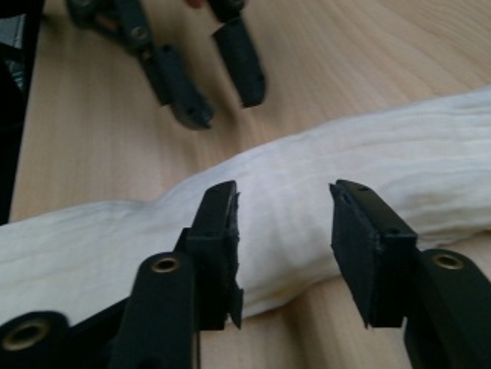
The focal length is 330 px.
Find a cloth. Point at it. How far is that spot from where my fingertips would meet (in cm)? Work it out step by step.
Where the fingertips would meet: at (283, 203), depth ~ 11.2 cm
Cloth: at (467, 157), depth ~ 14.4 cm
Forward = object depth - fingertip depth = 14.4 - 11.2 = 3.2 cm
Right of the fingertips ~ 8.2 cm
Down from the fingertips ~ -1.8 cm
Distance = sqrt(forward**2 + right**2 + down**2) = sqrt(3.2**2 + 8.2**2 + (-1.8)**2) = 9.0 cm
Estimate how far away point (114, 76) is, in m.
0.218
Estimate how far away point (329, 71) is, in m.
0.195
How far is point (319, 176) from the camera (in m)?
0.143
